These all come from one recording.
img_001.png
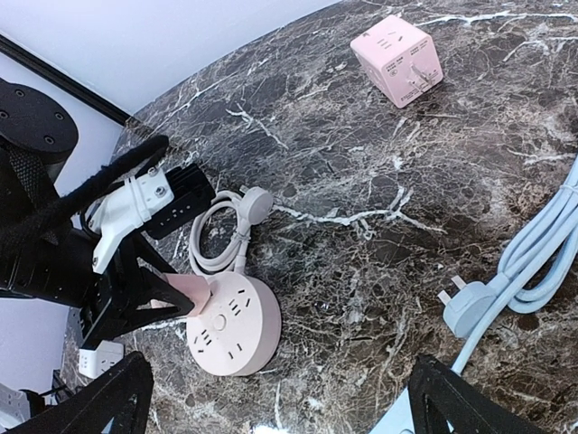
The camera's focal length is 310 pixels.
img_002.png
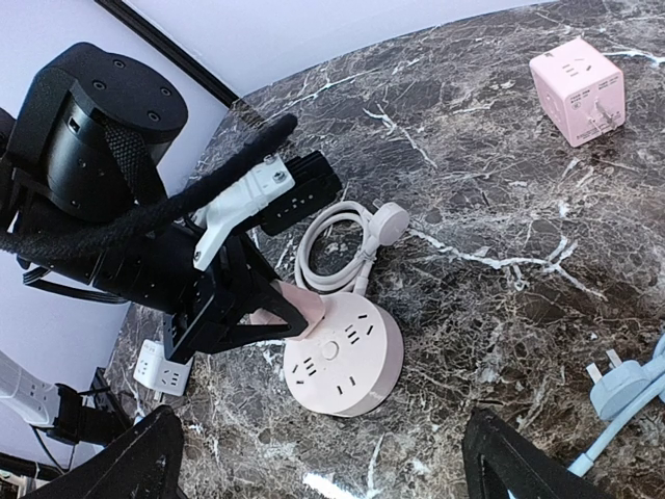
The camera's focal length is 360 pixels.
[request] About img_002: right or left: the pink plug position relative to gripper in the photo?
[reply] right
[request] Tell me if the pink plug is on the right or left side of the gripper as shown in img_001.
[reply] right
